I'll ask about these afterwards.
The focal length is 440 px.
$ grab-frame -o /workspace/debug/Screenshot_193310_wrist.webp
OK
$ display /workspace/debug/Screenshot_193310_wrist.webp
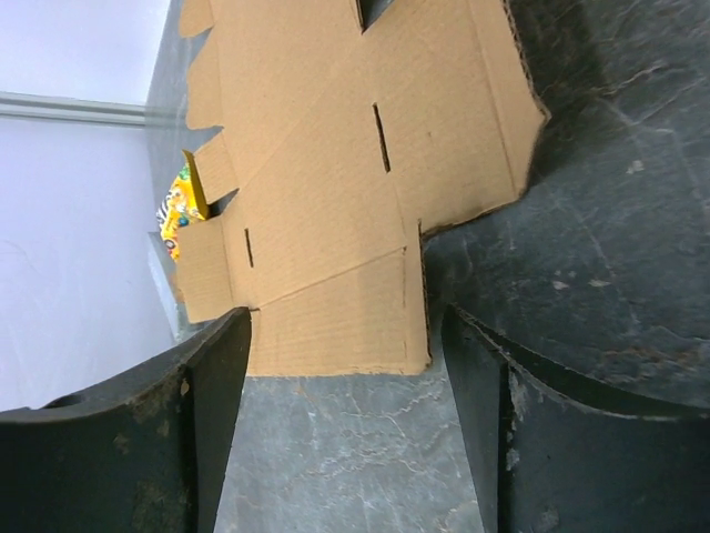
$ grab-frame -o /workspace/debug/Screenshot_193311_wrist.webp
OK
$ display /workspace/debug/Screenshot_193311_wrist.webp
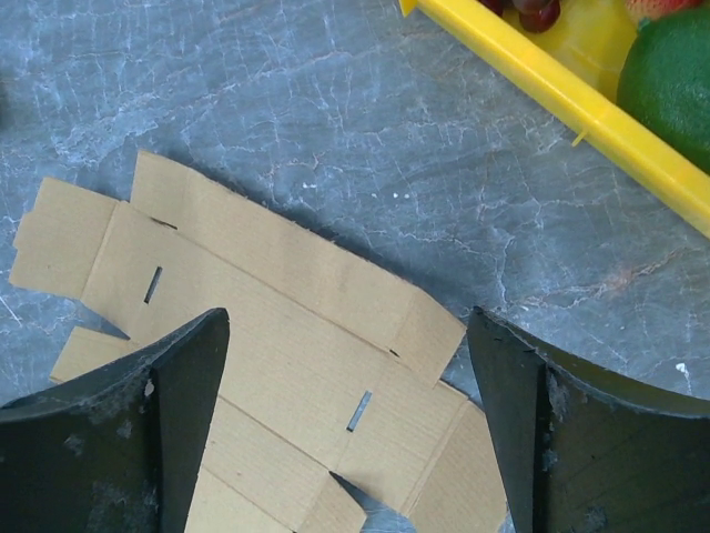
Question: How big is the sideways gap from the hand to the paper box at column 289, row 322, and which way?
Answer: 4.0cm to the left

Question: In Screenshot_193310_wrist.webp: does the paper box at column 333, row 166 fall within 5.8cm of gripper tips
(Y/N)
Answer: N

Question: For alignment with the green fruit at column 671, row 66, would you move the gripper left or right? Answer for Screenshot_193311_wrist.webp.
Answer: Right

